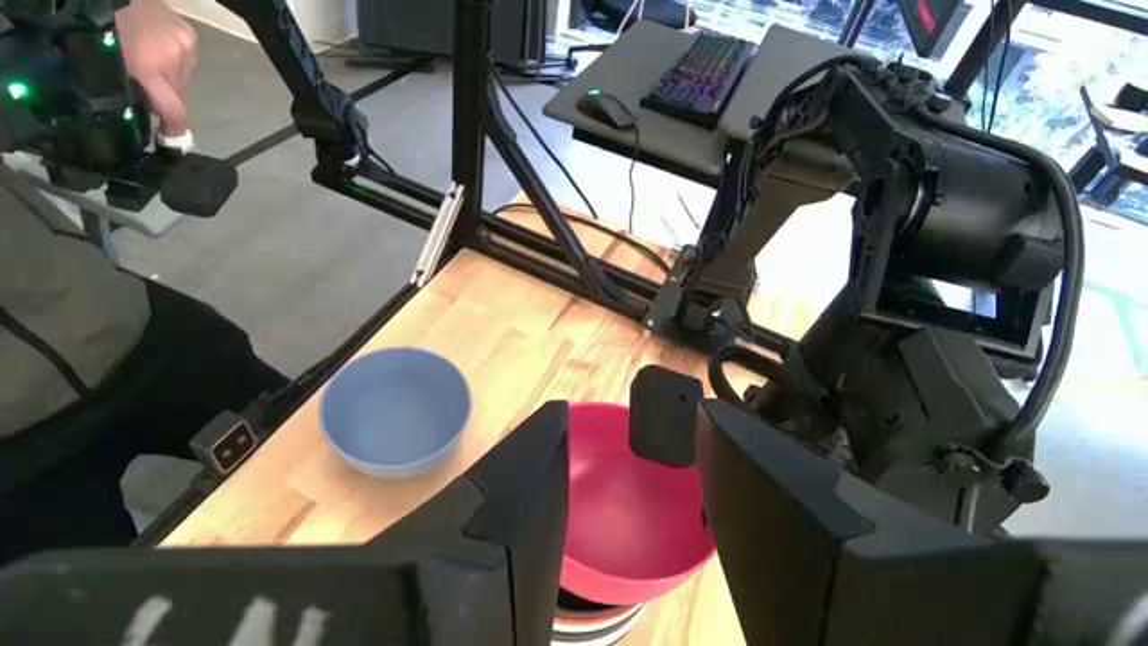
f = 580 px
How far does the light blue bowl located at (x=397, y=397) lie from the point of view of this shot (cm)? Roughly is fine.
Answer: About 66 centimetres.
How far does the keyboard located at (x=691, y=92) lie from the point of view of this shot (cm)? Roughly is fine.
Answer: About 119 centimetres.
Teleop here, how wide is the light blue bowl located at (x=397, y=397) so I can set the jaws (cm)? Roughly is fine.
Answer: About 15 centimetres.
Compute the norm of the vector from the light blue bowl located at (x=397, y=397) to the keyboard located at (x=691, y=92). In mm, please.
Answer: About 879 millimetres.
